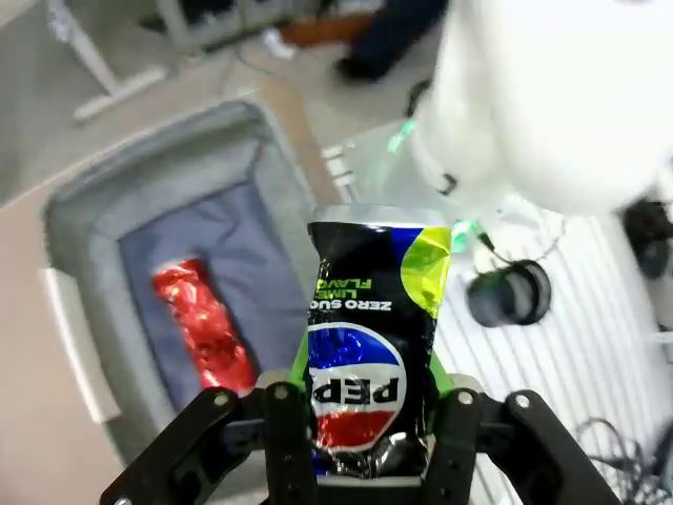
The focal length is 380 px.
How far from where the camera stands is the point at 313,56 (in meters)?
1.256

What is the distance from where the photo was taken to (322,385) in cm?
11.3

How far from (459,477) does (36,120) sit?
1.722 metres

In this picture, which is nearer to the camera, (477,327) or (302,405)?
(302,405)

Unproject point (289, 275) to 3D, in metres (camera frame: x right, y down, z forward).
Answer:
(-0.038, 0.014, 0.377)

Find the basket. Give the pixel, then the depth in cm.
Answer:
(85,242), 34.0 cm

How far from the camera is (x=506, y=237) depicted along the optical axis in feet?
1.588

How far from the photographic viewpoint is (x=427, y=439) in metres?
0.109

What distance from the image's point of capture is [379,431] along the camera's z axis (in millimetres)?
110

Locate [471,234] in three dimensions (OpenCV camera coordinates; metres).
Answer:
(0.186, -0.034, 0.470)

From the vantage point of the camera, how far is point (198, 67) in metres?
1.301

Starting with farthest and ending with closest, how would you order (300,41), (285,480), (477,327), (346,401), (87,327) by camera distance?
1. (300,41)
2. (477,327)
3. (87,327)
4. (346,401)
5. (285,480)

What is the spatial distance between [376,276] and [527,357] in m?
0.439

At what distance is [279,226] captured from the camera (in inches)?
15.01

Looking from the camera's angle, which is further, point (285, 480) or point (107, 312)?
point (107, 312)

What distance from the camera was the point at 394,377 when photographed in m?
0.111

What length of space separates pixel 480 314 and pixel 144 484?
430 mm

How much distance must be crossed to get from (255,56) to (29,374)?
4.173 feet
